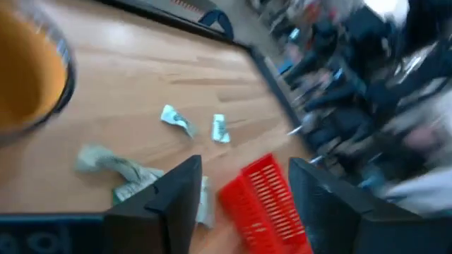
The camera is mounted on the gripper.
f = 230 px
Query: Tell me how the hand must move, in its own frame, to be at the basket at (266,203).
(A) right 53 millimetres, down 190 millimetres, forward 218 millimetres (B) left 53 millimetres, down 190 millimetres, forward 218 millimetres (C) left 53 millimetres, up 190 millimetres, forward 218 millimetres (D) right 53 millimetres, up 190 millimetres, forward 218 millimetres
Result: (A) right 53 millimetres, down 190 millimetres, forward 218 millimetres
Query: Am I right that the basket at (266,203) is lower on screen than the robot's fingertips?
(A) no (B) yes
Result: (B) yes
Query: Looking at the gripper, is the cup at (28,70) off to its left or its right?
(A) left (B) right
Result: (A) left
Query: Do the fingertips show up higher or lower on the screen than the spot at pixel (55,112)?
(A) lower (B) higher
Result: (A) lower
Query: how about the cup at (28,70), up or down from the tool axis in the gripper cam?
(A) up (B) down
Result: (A) up
